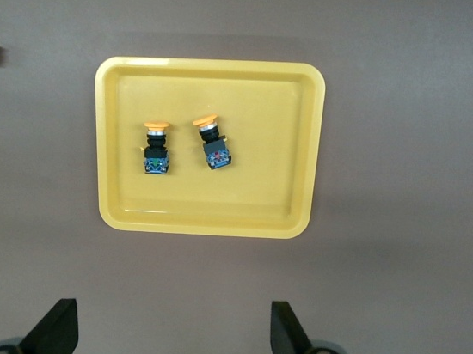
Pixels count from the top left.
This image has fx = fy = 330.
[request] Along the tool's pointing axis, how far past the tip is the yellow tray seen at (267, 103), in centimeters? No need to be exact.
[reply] Around 36 centimeters
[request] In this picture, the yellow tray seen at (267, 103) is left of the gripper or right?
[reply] Right
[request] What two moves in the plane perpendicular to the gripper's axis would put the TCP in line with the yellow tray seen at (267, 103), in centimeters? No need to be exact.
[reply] Right 12 centimeters; up 15 centimeters
